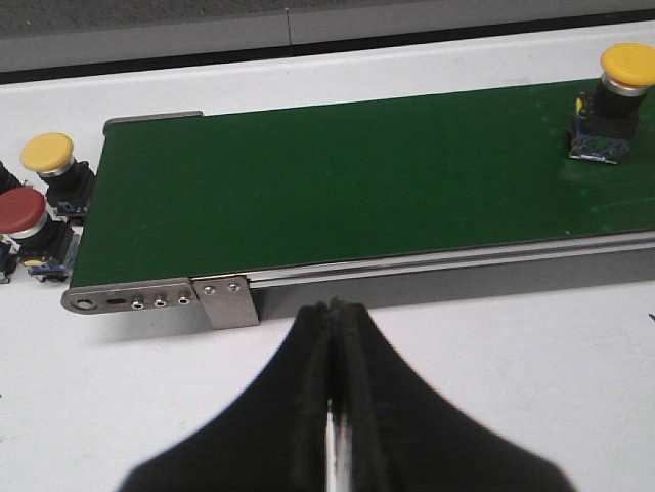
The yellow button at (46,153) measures 3.7 cm across.
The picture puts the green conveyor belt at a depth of 35.4 cm.
